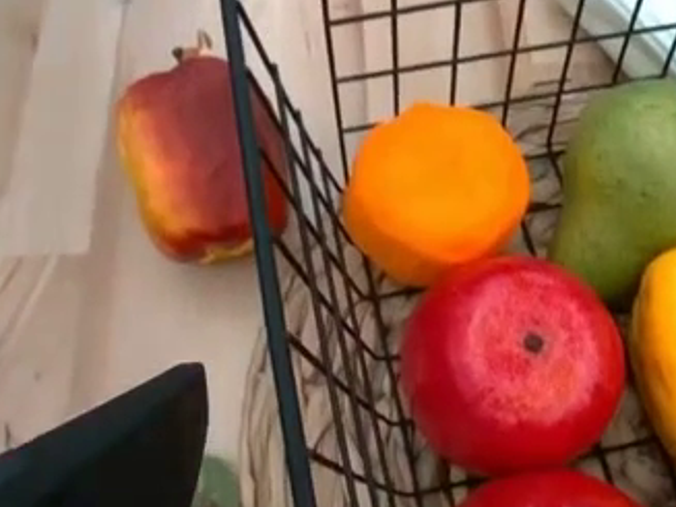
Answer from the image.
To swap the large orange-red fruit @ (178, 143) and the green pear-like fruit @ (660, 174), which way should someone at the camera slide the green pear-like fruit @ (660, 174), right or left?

left

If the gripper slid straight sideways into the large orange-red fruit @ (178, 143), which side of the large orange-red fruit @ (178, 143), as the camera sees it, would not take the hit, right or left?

left

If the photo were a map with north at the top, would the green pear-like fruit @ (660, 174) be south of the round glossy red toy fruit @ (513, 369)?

no

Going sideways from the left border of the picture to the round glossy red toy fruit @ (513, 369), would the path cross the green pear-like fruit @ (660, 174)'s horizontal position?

no

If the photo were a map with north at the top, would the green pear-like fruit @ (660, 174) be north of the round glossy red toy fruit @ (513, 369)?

yes

